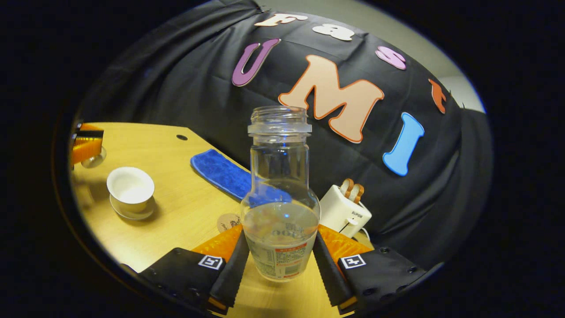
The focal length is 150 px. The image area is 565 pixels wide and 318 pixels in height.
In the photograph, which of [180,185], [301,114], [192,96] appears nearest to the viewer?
[301,114]

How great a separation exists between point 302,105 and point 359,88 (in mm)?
269

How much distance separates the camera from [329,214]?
13.42 inches

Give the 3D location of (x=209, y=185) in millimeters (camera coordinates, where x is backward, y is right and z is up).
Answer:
(-373, -215, -77)

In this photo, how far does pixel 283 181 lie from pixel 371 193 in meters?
0.566

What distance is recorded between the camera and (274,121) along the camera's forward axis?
0.276 ft

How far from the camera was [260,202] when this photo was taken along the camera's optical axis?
3.70 inches

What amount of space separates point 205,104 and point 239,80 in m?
0.231

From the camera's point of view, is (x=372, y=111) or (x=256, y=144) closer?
(x=256, y=144)

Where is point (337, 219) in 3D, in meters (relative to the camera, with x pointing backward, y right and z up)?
(-0.319, 0.142, -0.165)

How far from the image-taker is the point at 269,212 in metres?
0.090

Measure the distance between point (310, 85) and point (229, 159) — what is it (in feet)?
1.697

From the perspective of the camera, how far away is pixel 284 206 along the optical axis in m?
0.091

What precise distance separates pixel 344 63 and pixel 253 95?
45.9cm

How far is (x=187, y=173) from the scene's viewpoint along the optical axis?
1.197ft

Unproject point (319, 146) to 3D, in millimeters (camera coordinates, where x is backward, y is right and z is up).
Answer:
(-531, 145, 69)

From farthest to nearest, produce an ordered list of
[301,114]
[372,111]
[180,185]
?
[372,111] → [180,185] → [301,114]

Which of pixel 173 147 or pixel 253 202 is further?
pixel 173 147

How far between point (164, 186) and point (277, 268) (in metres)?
0.329

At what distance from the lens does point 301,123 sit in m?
0.087

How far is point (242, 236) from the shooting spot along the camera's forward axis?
4.28 inches

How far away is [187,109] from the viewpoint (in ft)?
2.057

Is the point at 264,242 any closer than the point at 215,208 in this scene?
Yes
